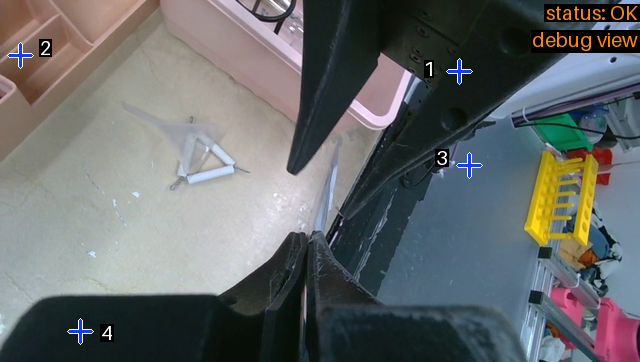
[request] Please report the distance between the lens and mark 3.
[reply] Approx. 66.6 cm.
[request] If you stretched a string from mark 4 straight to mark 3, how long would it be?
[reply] Approx. 71.4 cm.
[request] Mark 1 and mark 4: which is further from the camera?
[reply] Mark 1.
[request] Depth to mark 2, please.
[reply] Approx. 27.6 cm.
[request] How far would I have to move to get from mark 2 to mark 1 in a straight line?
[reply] Approx. 36.0 cm.
